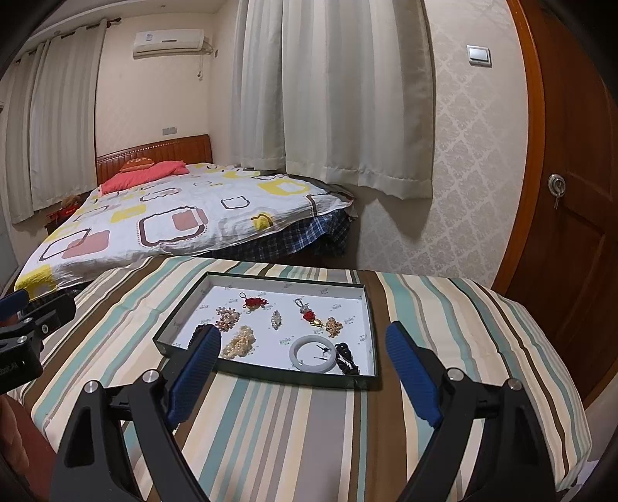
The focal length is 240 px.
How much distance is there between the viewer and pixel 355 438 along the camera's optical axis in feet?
0.72

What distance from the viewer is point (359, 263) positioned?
47.09 inches

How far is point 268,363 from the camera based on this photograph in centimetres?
32.3

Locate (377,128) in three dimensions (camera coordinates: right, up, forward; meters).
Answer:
(0.291, 0.519, 0.758)

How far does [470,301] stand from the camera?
0.44 metres

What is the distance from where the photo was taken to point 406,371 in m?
0.08

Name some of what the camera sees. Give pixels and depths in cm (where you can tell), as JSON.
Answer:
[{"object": "shallow dark-rimmed tray", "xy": [170, 328], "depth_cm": 34.8}, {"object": "red knot charm", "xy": [255, 302], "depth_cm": 43.8}, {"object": "gold charm", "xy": [334, 326], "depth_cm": 38.6}, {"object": "bed", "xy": [174, 216], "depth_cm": 79.2}, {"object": "wooden door", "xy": [572, 193]}, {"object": "table", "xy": [483, 309], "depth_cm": 41.0}]

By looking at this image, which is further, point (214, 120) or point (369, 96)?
point (214, 120)

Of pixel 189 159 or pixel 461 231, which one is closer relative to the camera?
pixel 461 231

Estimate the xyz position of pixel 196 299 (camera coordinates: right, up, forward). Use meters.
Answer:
(-0.210, -0.068, 0.436)

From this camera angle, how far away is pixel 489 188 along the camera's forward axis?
57.6 centimetres

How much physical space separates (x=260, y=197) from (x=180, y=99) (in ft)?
7.41

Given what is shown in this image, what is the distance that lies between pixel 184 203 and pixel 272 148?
682 mm

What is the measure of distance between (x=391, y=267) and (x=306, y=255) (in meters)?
0.40

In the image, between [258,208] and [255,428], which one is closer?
[255,428]

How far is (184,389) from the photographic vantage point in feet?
0.22

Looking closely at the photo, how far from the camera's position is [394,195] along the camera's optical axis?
31.52 inches

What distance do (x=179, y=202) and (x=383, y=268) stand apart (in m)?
0.99
